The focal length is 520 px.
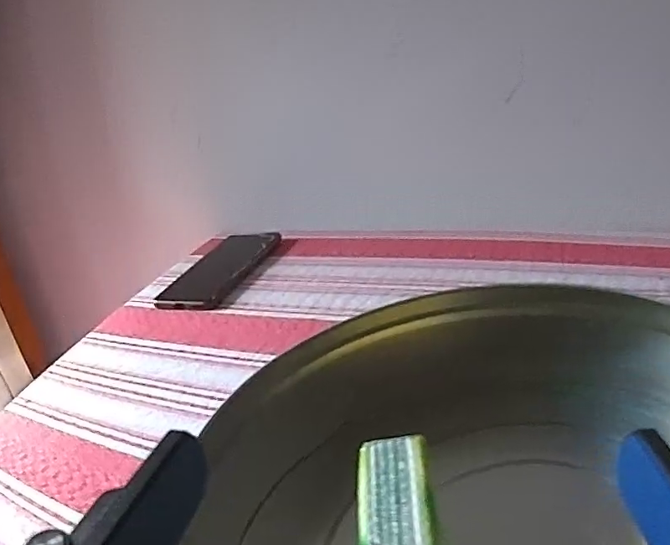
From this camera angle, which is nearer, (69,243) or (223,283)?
(223,283)

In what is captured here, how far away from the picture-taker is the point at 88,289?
0.796 metres

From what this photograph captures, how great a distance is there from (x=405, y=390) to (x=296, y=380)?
55 mm

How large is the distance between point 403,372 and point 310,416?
0.052m

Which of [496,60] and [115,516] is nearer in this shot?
[115,516]

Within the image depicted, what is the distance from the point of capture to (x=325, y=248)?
20.87 inches

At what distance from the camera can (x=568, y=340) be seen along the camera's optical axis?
233 mm

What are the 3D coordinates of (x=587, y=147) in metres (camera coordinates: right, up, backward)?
(0.228, 0.118, -0.422)

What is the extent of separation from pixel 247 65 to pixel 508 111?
275mm

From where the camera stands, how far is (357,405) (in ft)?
0.800

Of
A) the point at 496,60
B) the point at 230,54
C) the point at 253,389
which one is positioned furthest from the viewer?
the point at 230,54

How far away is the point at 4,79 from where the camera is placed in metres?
0.669

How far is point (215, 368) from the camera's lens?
13.90 inches

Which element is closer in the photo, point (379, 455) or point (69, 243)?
point (379, 455)

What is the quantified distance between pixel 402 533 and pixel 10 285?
88.2cm

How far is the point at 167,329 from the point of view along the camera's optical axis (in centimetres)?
41.9

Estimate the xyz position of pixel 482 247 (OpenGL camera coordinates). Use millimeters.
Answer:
(138, 24, -469)

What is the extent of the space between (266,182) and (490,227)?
0.251m

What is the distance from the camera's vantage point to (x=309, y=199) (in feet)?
1.845

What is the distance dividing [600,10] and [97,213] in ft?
2.242

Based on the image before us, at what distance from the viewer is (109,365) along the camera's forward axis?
382mm

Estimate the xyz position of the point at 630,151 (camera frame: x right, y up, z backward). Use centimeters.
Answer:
(26.5, 11.4, -40.5)

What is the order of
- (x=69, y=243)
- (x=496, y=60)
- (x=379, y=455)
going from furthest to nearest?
1. (x=69, y=243)
2. (x=496, y=60)
3. (x=379, y=455)
